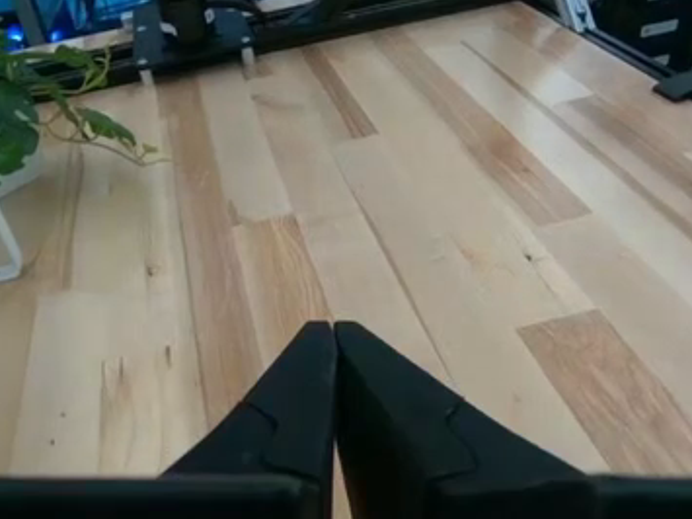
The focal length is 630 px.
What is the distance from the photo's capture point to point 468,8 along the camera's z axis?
0.724m

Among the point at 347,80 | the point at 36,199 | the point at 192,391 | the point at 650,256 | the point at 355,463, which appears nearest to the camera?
the point at 355,463

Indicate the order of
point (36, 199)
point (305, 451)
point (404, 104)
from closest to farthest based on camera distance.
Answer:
point (305, 451)
point (36, 199)
point (404, 104)

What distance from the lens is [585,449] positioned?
29.4 centimetres

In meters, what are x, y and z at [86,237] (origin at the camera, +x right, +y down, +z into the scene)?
(-0.192, -0.017, 0.449)

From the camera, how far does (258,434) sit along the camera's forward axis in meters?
0.066

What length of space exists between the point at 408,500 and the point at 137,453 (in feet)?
0.890

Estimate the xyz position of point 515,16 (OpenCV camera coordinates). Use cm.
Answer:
(18.1, -26.3, 69.8)

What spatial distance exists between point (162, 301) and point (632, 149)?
349 millimetres

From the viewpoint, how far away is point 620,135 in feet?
1.612

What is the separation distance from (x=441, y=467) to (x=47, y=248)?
444 millimetres

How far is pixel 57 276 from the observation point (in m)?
0.417

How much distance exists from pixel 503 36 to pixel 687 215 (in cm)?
32.0

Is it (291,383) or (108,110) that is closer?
(291,383)

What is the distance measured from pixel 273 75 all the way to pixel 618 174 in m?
0.349

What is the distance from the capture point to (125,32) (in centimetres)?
77.4

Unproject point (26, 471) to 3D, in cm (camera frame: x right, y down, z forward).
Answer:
(-15.9, 10.5, 30.0)

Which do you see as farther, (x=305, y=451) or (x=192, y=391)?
(x=192, y=391)

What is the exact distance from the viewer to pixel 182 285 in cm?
40.0

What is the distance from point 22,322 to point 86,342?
5.3cm

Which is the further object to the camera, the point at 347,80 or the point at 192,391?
the point at 347,80

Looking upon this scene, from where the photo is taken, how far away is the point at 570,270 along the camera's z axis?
0.383m

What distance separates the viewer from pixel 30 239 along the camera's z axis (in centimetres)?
45.2
